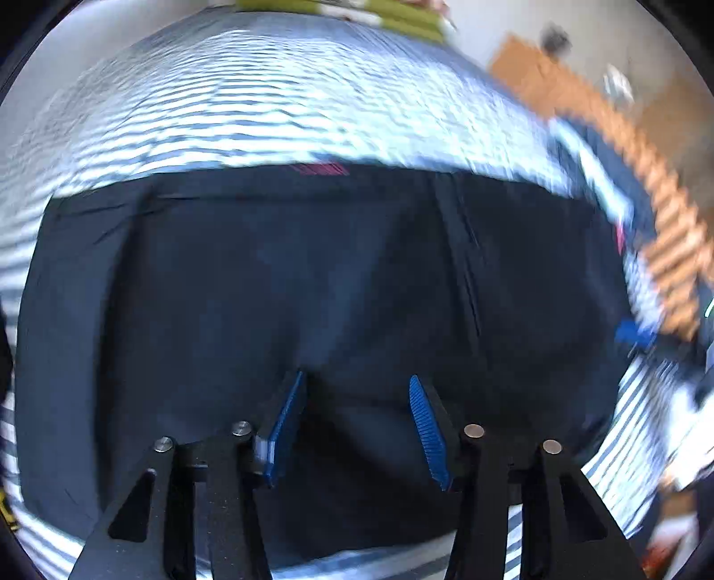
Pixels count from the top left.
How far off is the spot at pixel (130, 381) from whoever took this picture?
approx. 105 mm
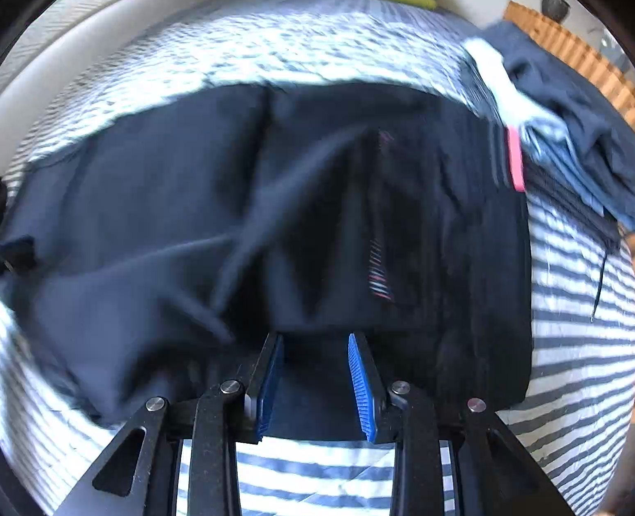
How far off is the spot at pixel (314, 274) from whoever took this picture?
approx. 123 mm
